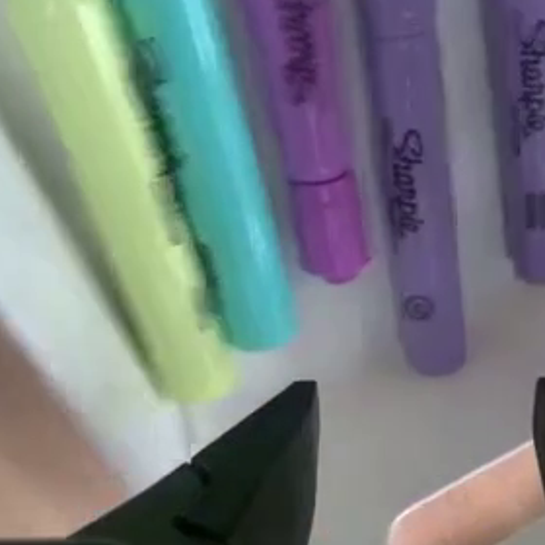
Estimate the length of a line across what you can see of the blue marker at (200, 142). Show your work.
Actual size ≈ 1.7 cm
Edge pixels: (167, 153), (249, 127)
Apparent size = sqrt((249 - 167)^2 + (153 - 127)^2) = 86 px
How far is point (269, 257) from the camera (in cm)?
14.1
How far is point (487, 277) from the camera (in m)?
0.177
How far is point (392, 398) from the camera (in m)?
0.178
